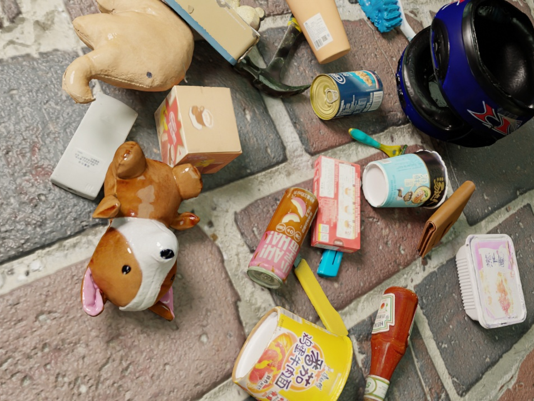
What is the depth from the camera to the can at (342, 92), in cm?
88.2
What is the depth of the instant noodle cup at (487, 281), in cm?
98.3
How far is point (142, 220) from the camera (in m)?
0.542
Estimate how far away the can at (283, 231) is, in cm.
74.7
